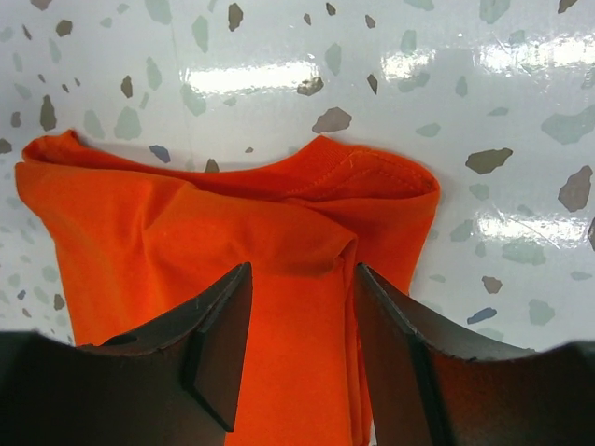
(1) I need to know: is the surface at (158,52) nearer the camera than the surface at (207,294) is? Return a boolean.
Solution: False
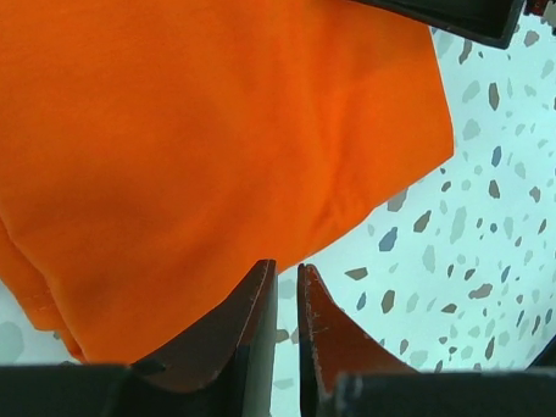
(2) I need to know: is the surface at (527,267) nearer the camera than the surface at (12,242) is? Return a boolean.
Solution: False
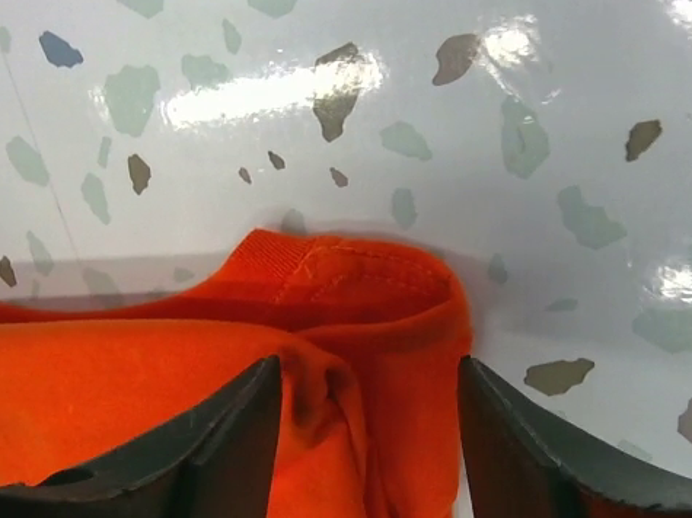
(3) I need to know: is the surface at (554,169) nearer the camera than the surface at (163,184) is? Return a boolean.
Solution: True
